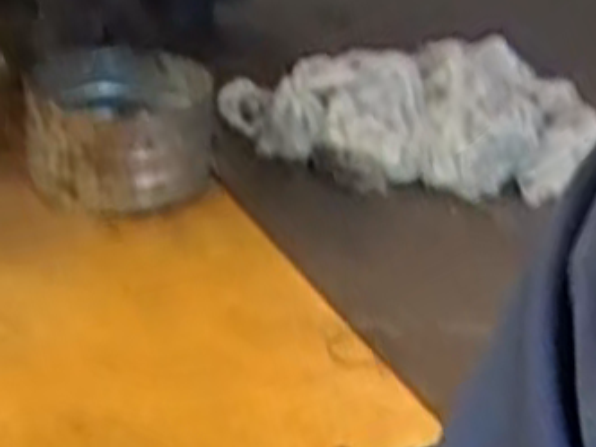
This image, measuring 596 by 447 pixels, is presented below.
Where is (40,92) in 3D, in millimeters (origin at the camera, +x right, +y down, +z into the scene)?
(-352, -178, 1794)

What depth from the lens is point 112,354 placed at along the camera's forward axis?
4.714 feet

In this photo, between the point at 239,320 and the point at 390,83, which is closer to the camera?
the point at 239,320

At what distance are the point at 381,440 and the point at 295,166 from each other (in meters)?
0.56

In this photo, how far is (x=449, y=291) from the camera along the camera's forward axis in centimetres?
154.2

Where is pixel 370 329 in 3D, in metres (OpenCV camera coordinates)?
(0.087, 0.127, 1.509)

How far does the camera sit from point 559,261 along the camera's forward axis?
0.25 metres

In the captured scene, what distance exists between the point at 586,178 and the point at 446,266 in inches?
52.32

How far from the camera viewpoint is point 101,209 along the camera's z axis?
1598 mm

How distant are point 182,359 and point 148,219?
26.4 cm

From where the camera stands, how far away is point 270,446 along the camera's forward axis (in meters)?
1.21

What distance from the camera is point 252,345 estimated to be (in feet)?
4.70

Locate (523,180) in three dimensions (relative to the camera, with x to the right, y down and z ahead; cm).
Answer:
(29.9, -5.8, 165.8)

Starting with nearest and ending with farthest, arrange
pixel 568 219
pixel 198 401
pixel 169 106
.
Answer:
1. pixel 568 219
2. pixel 198 401
3. pixel 169 106

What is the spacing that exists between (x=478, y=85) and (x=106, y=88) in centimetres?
48.7

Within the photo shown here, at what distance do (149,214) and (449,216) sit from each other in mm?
383

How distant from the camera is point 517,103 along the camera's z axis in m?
1.70

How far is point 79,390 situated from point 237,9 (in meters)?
1.14

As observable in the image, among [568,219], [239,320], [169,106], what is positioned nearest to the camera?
[568,219]

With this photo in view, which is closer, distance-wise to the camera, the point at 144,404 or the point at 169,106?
the point at 144,404

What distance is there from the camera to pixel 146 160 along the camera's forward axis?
1563 mm

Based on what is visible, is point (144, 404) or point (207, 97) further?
point (207, 97)

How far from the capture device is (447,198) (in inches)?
64.60
